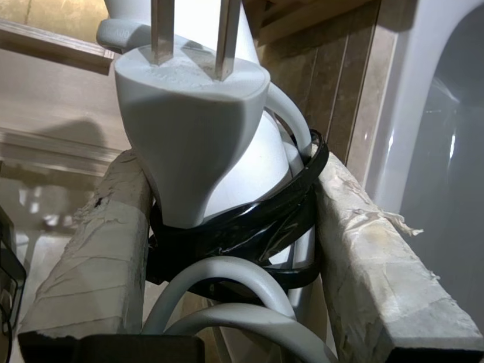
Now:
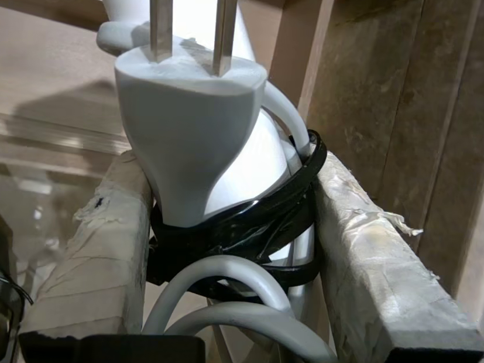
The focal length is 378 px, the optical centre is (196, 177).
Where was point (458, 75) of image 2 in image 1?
[332, 105]
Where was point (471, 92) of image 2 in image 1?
[339, 116]
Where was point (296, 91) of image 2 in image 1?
hidden
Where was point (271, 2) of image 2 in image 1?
hidden
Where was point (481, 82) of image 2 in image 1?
[344, 110]
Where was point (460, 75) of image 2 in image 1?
[333, 104]
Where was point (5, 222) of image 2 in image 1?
[9, 215]
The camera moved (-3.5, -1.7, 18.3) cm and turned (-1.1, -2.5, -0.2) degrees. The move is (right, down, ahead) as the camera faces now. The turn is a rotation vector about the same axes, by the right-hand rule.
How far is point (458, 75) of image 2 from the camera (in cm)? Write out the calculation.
In image 1: (332, 105)
Lens distortion: small
Corrected for the turn = (332, 105) rotated by (1.1, 2.5, 0.2) degrees = (352, 97)
Parallax in x = 352 - 458 = -106 px
Pixels from centre = 352 - 196 = 156 px
Depth = (focal length · move right - pixels from centre · move ahead) / parallax = (378 · (-3.5) - 156 · 18.3) / (-106) = (-1323 - 2854.8) / (-106) = -4177.8 / (-106) = 39.4 cm
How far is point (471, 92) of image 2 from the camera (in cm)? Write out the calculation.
In image 1: (339, 116)
Lens distortion: too large to triangulate
Estimated depth ≈ 37.4 cm
